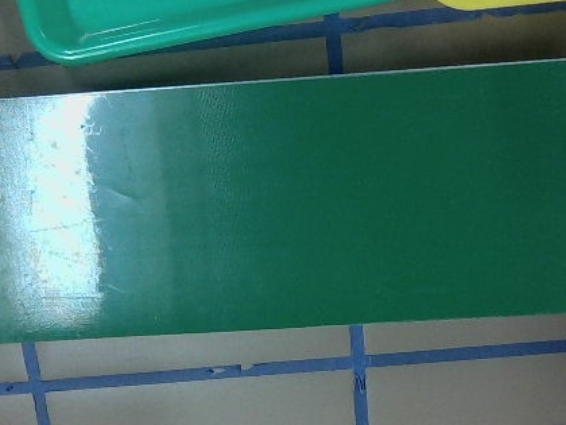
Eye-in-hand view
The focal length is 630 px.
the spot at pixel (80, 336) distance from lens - 39.2 centimeters.
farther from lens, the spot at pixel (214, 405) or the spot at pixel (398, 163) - The spot at pixel (214, 405).
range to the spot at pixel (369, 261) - 37.1 centimeters.
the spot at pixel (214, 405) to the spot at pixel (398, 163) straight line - 24.0 centimeters.
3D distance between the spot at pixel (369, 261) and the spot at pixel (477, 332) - 13.3 centimeters.
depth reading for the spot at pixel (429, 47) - 41.4 centimeters.
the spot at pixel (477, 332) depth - 45.0 centimeters.
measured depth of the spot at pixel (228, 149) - 36.6 centimeters.
